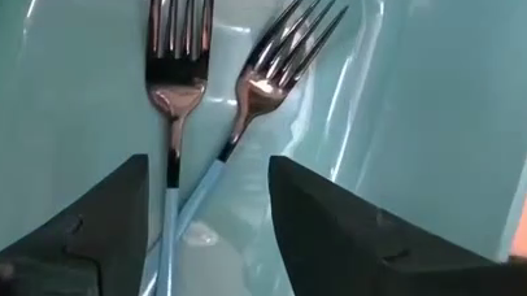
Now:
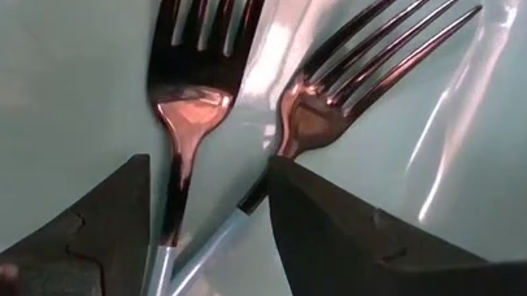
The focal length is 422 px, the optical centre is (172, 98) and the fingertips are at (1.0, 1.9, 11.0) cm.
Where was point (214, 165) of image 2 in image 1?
[197, 132]
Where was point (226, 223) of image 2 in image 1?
[210, 171]
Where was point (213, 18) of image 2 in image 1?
[182, 38]
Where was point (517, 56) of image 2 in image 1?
[391, 36]
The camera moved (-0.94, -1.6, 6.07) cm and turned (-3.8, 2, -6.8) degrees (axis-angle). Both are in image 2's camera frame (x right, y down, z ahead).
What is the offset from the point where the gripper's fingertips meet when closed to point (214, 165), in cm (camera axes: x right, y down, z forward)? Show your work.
Same point in image 1: (197, 132)
Lens distortion: small
With the camera's turn undone = (197, 132) rotated by (3.8, -2, 6.8) degrees = (180, 106)
Disparity in y = 106 - 165 = -59 px
Pixels from centre = 106 - 98 = 8 px
Depth = (focal length × move down - pixels from centre × move ahead) / disparity = (422 × (-1.6) - 8 × 6.07) / (-59) = (-675.2 - 48.56) / (-59) = -723.76 / (-59) = 12.3 cm
Right of the camera = (x - centre x) × depth / focal length = (214 - 172) × 12.3 / 422 = 1.2 cm
Down from the camera = (y - centre y) × depth / focal length = (165 - 98) × 12.3 / 422 = 2.0 cm
From the fingertips = (right, down, depth) - fingertips = (1.2, 2.0, 12.3) - (1.0, 1.9, 11.0) = (0.2, 0.1, 1.3) cm
Between the fingers? maybe
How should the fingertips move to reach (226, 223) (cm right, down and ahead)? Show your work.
Same point in image 1: (210, 171)
Lens distortion: small
With the camera's turn undone = (210, 171) rotated by (3.8, -2, 6.8) degrees = (188, 145)
Disparity in y = 145 - 223 = -78 px
Pixels from centre = 145 - 98 = 47 px
Depth = (focal length × move down - pixels from centre × move ahead) / disparity = (422 × (-1.6) - 47 × 6.07) / (-78) = (-675.2 - 285.29) / (-78) = -960.49 / (-78) = 12.3 cm
Right of the camera = (x - centre x) × depth / focal length = (226 - 172) × 12.3 / 422 = 1.6 cm
Down from the camera = (y - centre y) × depth / focal length = (223 - 98) × 12.3 / 422 = 3.6 cm
From the fingertips = (right, down, depth) - fingertips = (1.6, 3.6, 12.3) - (1.0, 1.9, 11.0) = (0.6, 1.7, 1.3) cm
Between the fingers? no
